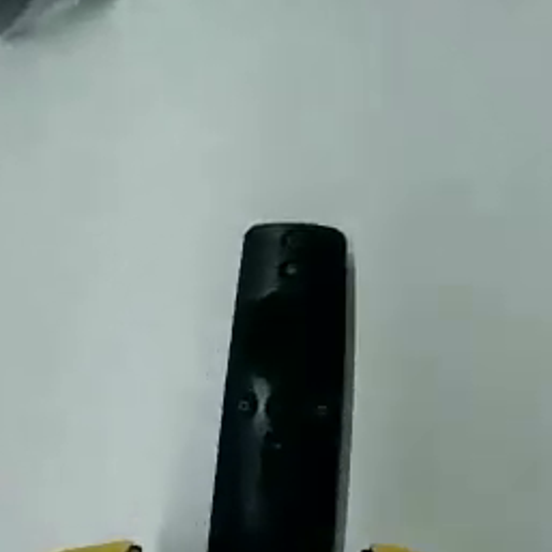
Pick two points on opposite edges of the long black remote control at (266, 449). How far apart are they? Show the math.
Real size ≈ 3.7 cm
Endpoints: (220, 445), (340, 456)
Size in the image = √((340 - 220)² + (456 - 445)²) = 121 px
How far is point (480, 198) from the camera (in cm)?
18.0
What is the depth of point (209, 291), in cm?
17.3
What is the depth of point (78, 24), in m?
0.263
